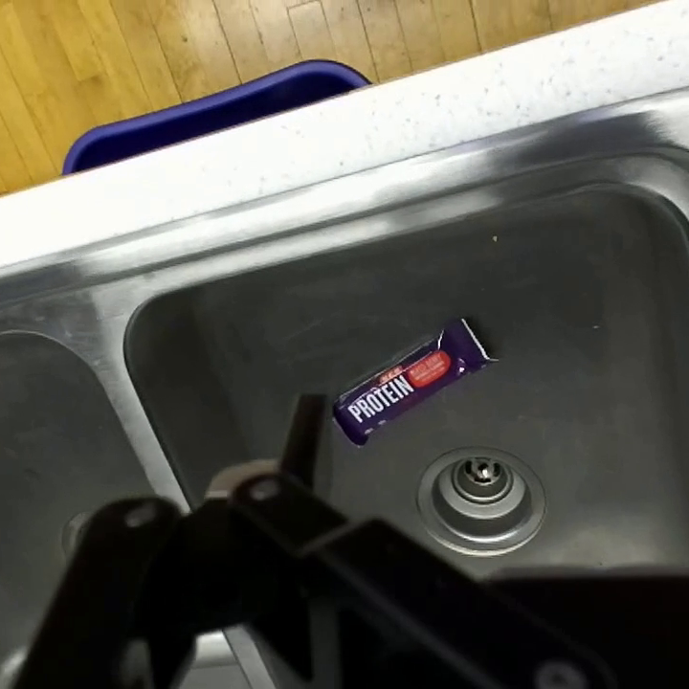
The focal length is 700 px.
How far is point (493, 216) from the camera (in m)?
0.508
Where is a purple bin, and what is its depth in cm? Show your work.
Position in the image: (208, 114)
Edge pixels: (66, 154), (354, 69)
Apparent size = √((354 - 66)² + (154 - 69)²) = 300 px
Physical size ≈ 33.9 cm
Distance from the camera = focal length × physical size / apparent size = 700 × 33.9 / 300 = 79.1 cm
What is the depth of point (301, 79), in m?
0.729
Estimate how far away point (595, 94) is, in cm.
35.1
